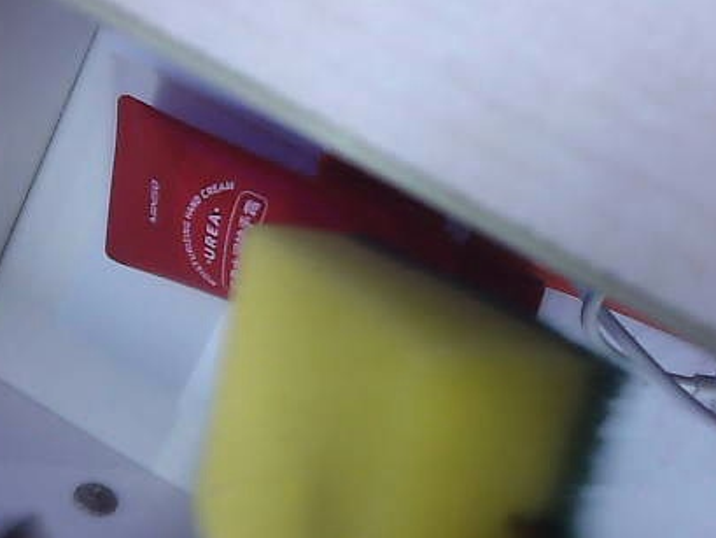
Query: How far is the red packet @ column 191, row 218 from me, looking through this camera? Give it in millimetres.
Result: Maybe 210 mm.
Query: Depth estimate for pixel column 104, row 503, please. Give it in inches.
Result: Its depth is about 9.1 in.
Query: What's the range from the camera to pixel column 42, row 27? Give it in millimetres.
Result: Around 202 mm.
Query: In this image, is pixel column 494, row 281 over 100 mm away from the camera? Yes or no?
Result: yes
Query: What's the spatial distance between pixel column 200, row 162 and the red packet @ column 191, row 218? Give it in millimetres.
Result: Roughly 15 mm.
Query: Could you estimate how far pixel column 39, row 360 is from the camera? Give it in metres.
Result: That's 0.249 m.
